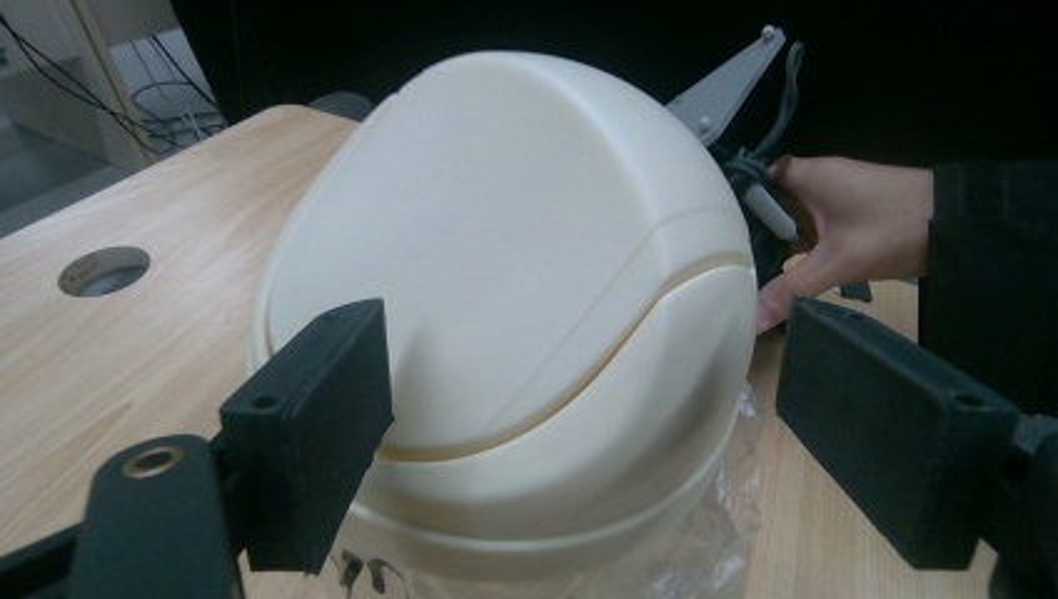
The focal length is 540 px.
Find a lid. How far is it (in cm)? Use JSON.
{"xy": [525, 250], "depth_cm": 10.9}
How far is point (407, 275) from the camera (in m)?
0.118
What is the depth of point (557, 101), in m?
0.113
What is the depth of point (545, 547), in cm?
10.5
